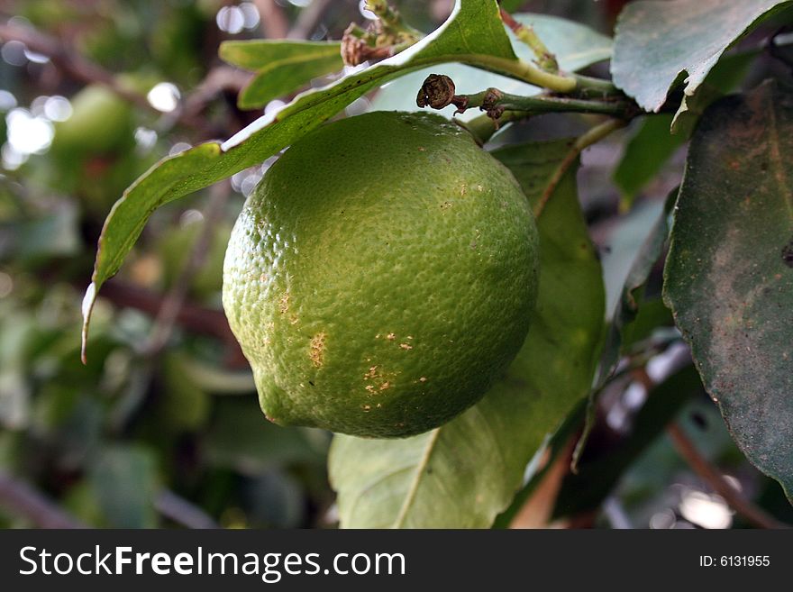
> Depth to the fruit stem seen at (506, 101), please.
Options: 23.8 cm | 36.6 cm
23.8 cm
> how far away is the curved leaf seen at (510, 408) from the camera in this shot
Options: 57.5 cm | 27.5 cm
27.5 cm
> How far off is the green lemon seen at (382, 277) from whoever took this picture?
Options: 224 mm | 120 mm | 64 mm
224 mm
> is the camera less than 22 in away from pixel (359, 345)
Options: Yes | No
Yes
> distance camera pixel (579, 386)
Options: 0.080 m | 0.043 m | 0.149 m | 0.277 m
0.277 m
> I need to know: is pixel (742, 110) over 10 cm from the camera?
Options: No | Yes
Yes
